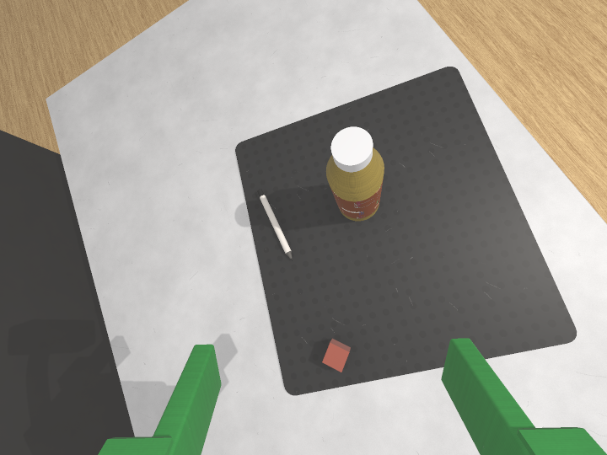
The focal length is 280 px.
Judge whether the pen @ column 275, row 223 lies more than 100 millimeters away from the camera.
A: Yes
B: No
Answer:
A
From the camera, how far is the cube @ column 336, row 355?
A: 161 millimeters
B: 48 millimeters
C: 88 millimeters
D: 296 millimeters
Answer:
D
What's the camera's distance to the spot at column 48, row 281?
A: 225 millimeters
B: 997 millimeters
C: 474 millimeters
Answer:
C
Is the bottle @ column 355, row 173 further back in the scene than the spot at column 218, row 406?
A: No
B: Yes
Answer:
A
What's the distance to the spot at column 132, row 238 from the camera position?
A: 819 millimeters
B: 410 millimeters
Answer:
B
Estimate the camera's range to the spot at column 61, row 102.
A: 1107 millimeters
B: 497 millimeters
C: 742 millimeters
Answer:
B
More than 1600 millimeters between the camera and the spot at column 569, row 70?
A: No
B: Yes
Answer:
A
